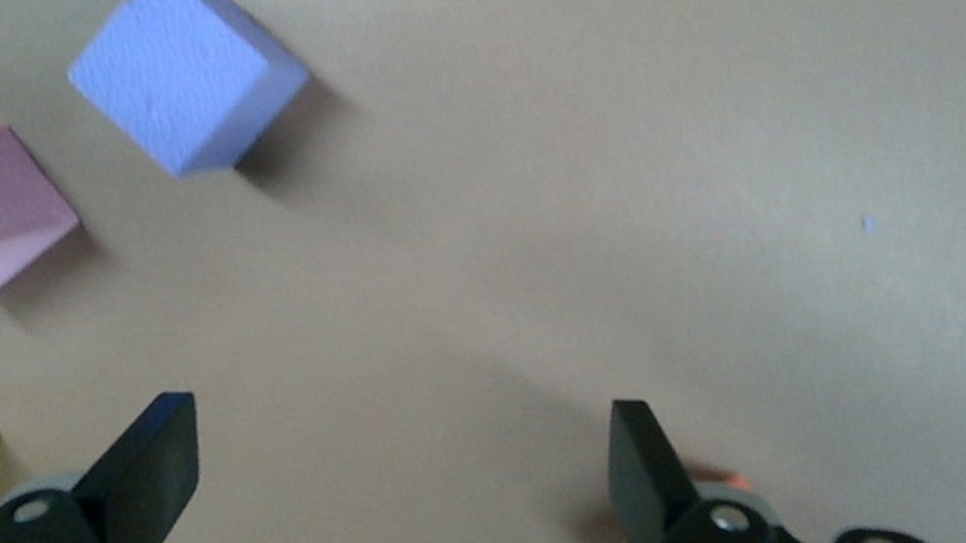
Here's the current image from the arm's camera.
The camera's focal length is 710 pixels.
Would a leftward sideways sweep of the gripper, in the camera's view, be the direction that could clip the blue block @ (182,69)?
Yes.
To set a cup down as far from the blue block @ (182,69) as possible, which side of the image should it go on, right or left?
Right.
